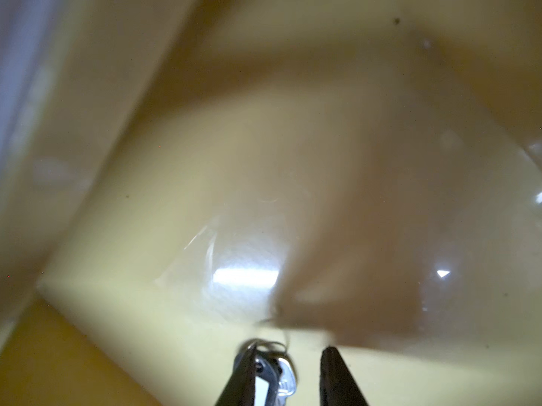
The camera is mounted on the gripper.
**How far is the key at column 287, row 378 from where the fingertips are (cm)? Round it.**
approx. 3 cm

